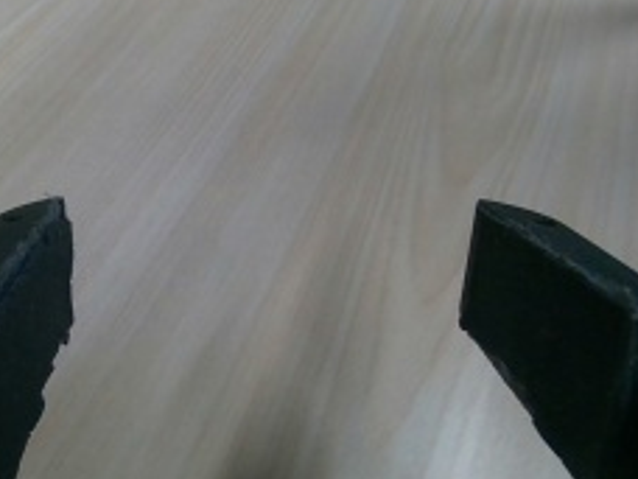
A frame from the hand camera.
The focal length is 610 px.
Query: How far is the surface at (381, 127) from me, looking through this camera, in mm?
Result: 201
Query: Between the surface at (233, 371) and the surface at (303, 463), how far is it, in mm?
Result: 26
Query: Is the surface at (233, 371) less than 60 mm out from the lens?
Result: No.
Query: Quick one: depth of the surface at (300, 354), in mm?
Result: 152
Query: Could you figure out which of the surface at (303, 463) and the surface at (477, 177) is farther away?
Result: surface at (477, 177)
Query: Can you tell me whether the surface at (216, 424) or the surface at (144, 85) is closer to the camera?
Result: surface at (216, 424)
